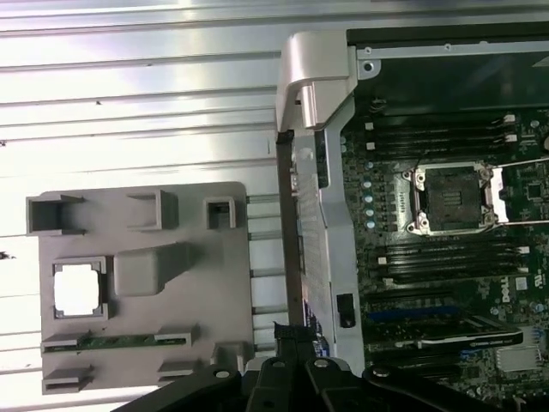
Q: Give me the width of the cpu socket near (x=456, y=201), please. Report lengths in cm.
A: Looks like 9.0 centimeters.
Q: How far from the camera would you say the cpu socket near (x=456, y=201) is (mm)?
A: I'd estimate 356 millimeters.
